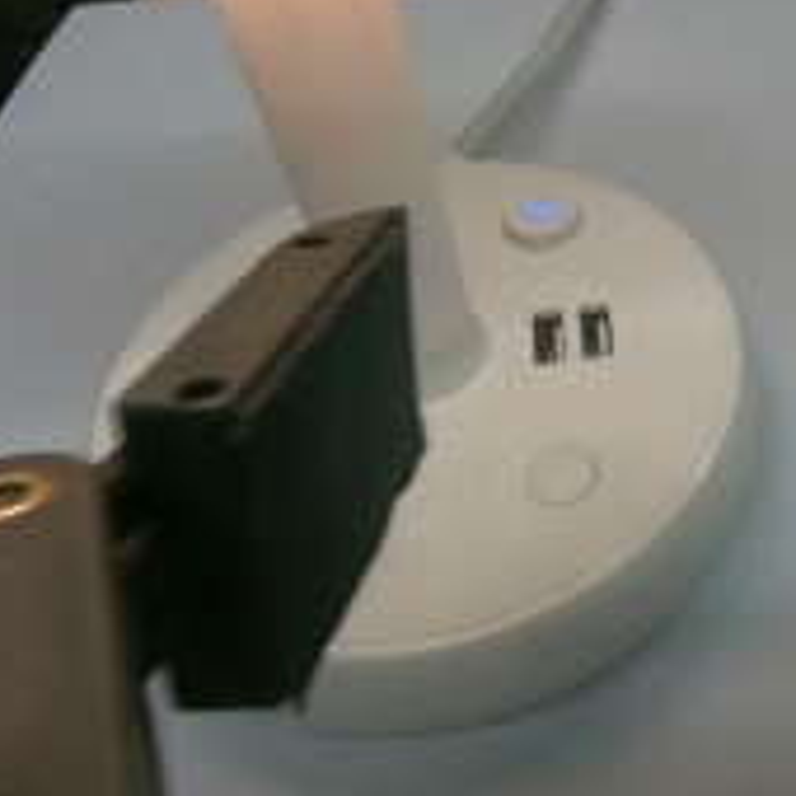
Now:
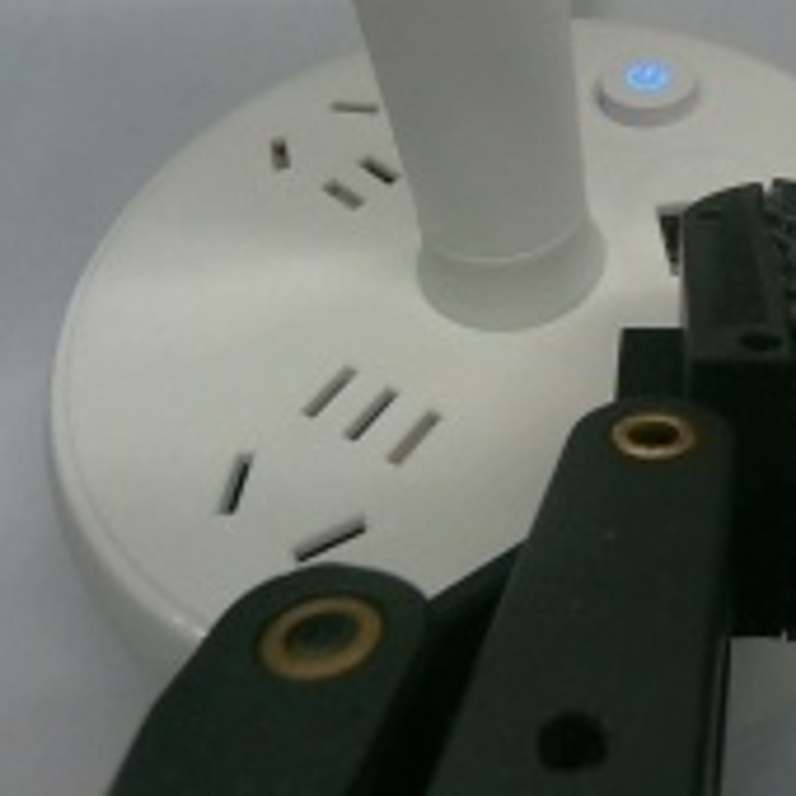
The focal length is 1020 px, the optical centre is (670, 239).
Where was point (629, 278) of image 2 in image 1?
[504, 368]
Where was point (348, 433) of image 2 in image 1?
hidden
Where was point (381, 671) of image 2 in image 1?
on the gripper
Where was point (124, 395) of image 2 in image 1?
hidden
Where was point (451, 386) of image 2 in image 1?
hidden
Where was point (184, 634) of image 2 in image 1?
hidden
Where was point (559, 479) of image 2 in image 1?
on the gripper
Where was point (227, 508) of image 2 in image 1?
hidden
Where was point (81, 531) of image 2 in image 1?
hidden
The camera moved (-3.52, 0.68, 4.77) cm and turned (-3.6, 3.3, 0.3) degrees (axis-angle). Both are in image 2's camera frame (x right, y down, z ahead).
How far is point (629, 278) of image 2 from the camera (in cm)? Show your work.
In image 1: (504, 368)
Lens distortion: small
Without the rotation = (504, 368) rotated by (3.6, -3.3, -0.3) degrees = (445, 305)
Disparity in x = 445 - 629 = -184 px
Pixels from centre = 445 - 670 = -225 px
Depth = (focal length · move right - pixels from centre · move ahead) / disparity = (1020 · (-3.52) - (-225) · 4.77) / (-184) = (-3590.4 - (-1073.25)) / (-184) = -2517.15 / (-184) = 13.7 cm
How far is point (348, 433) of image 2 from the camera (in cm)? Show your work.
In image 1: hidden, so can't triangulate
Depth by eye ≈ 11.9 cm
